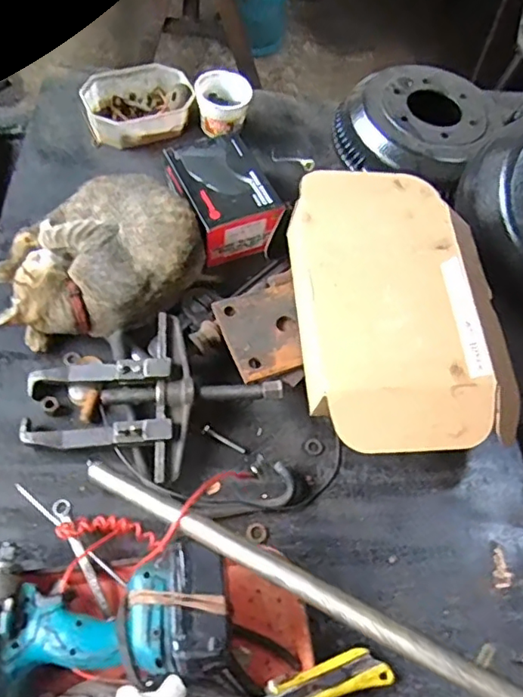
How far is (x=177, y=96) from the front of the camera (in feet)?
3.035

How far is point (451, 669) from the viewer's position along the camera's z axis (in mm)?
419

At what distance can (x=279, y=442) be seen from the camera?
2.297 ft

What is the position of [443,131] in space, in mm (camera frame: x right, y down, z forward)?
(290, -347, 886)

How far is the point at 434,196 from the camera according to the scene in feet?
2.392

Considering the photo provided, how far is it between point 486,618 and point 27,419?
0.566 metres

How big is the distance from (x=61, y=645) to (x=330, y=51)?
6.640 ft

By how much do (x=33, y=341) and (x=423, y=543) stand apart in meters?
0.540

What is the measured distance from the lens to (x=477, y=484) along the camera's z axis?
27.01 inches

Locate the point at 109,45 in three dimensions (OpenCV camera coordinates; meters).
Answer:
(-0.503, -1.005, 1.840)

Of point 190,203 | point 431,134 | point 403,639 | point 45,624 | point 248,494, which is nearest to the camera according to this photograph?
point 403,639

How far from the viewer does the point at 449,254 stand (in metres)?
0.692

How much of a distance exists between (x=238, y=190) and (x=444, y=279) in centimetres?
31.6

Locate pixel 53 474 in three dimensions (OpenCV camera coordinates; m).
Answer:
(-0.242, 0.146, 0.645)

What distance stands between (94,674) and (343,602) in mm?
245

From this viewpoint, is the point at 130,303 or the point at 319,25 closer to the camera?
the point at 130,303

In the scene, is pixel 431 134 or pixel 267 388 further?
pixel 431 134

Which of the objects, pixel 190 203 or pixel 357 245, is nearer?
pixel 357 245

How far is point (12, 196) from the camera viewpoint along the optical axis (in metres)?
0.844

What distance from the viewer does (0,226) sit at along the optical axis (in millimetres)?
815

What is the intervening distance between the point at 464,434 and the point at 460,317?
14.1cm

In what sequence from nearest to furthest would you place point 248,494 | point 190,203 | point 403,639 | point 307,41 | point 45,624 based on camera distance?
point 403,639 → point 45,624 → point 248,494 → point 190,203 → point 307,41

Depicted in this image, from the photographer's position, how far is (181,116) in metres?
0.915
